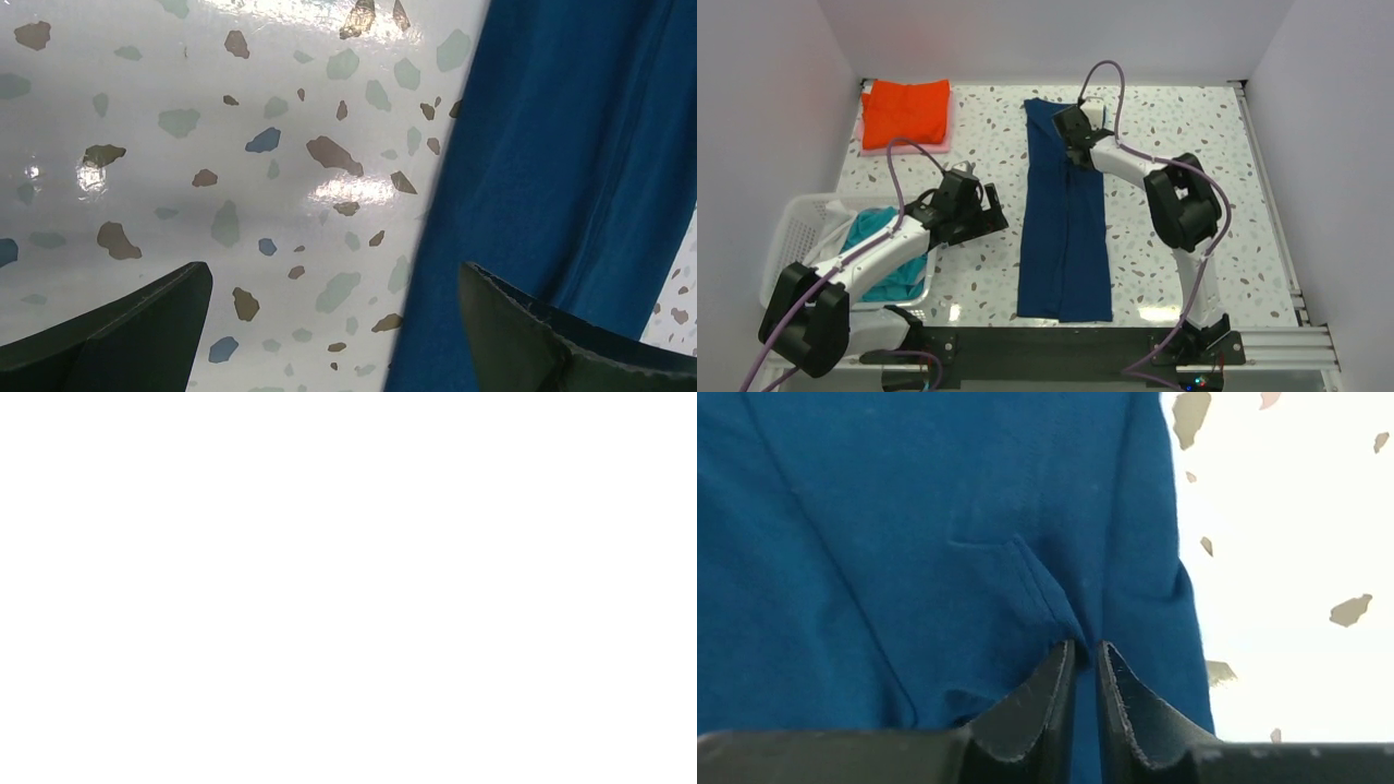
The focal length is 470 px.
Moving straight along its axis, the tool tip reaches the level of the navy cloth at 911,483 after 2.2 inches.
From the hand's current position, the navy cloth at 911,483 is to the left.
